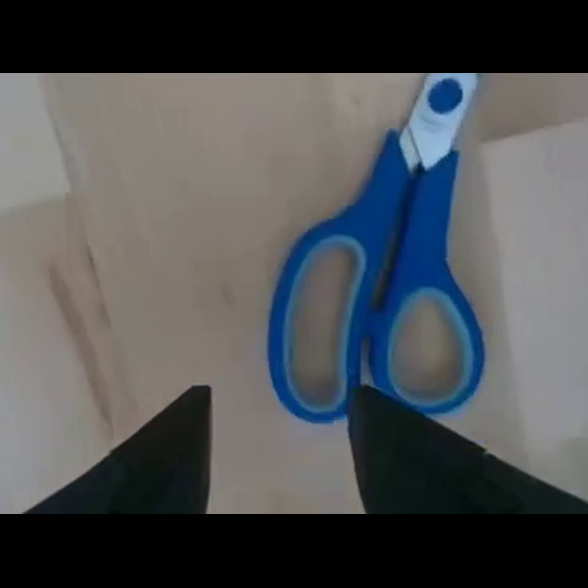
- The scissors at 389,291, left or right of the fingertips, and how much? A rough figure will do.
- right by 42 mm
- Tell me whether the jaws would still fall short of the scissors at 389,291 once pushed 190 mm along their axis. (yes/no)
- no
